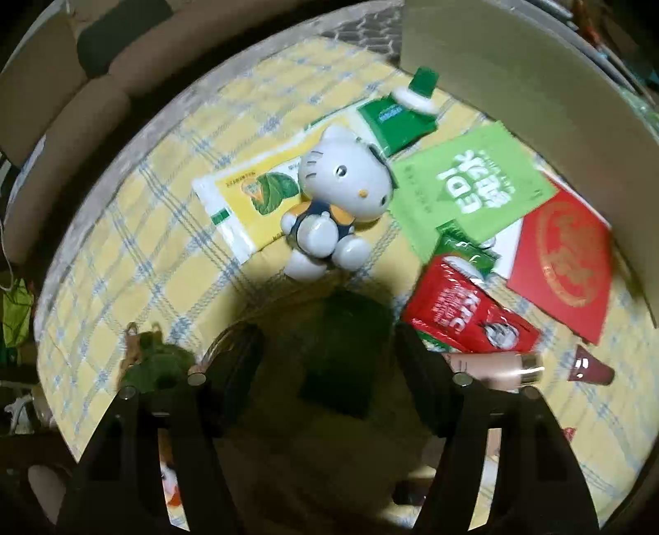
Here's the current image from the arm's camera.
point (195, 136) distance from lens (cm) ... 17.0
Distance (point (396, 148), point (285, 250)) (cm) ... 9.3
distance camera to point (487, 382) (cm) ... 9.2
